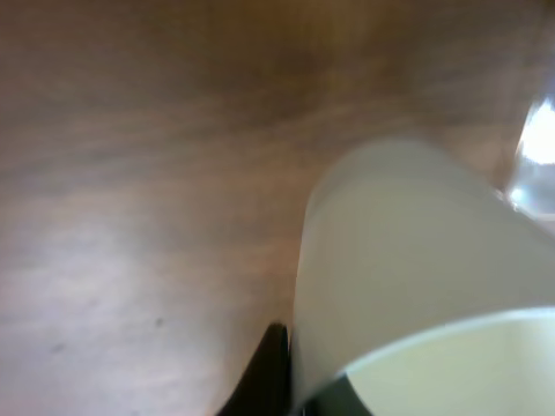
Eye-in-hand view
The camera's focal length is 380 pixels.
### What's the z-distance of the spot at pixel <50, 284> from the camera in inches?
About 9.3 inches from the camera.

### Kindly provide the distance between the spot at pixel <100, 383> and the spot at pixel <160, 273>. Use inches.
roughly 5.2 inches

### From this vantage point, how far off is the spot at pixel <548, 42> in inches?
Roughly 6.2 inches from the viewpoint.

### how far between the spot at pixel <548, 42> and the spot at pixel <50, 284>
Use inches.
~11.6 inches

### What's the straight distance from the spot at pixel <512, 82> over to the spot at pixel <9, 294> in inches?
Somewhere around 12.1 inches.

